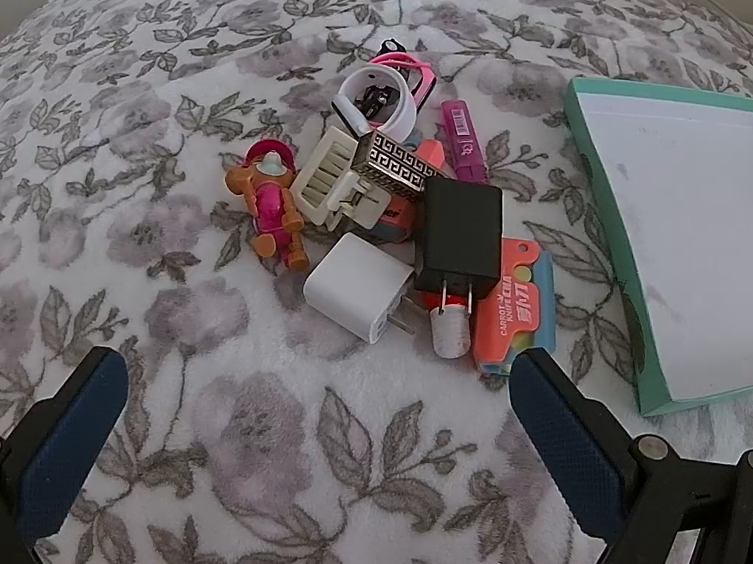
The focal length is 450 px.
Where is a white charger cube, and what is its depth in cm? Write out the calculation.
Location: (356, 286)
Edges: (320, 262), (395, 308)
Apparent size = √((395 - 320)² + (308 - 262)²) = 88 px
Physical size ≈ 4.4 cm
Distance from the camera = focal length × physical size / apparent size = 450 × 4.4 / 88 = 22.5 cm
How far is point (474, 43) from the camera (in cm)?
36.2
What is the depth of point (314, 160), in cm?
25.9
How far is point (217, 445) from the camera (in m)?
0.202
